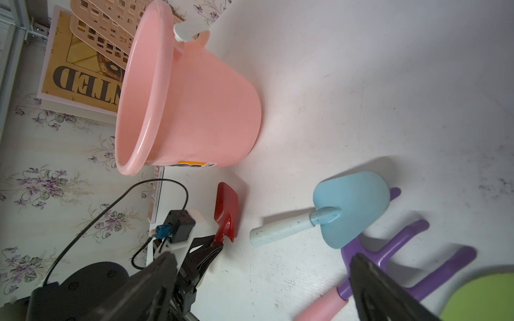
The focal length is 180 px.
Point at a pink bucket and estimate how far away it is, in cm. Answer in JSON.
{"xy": [190, 106], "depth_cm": 21.5}
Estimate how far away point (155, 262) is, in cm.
8.5
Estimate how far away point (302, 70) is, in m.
0.279
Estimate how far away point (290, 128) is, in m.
0.282
